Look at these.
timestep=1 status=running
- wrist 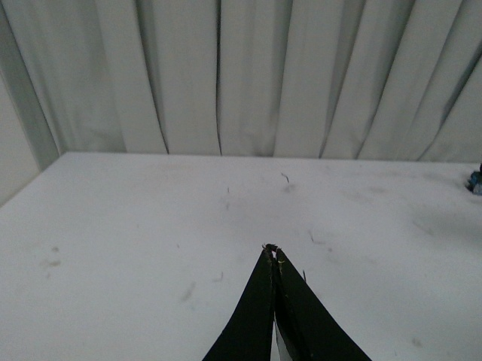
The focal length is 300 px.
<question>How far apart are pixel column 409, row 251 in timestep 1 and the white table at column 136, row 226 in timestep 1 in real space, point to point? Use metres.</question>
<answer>0.431 m</answer>
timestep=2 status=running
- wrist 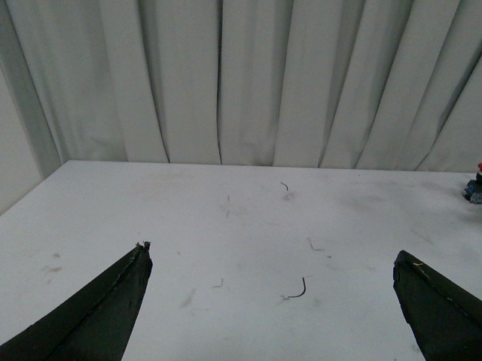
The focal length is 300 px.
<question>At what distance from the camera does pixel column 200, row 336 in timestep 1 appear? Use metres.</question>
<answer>0.334 m</answer>
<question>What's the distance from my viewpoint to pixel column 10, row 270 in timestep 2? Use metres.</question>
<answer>0.418 m</answer>
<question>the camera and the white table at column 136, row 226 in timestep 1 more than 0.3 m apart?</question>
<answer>yep</answer>
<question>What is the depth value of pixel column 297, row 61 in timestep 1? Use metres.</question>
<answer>0.540 m</answer>
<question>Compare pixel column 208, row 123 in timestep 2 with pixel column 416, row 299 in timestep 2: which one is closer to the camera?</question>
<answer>pixel column 416, row 299 in timestep 2</answer>
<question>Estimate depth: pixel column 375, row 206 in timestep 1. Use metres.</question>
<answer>0.552 m</answer>
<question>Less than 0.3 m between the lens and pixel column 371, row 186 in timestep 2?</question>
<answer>nope</answer>
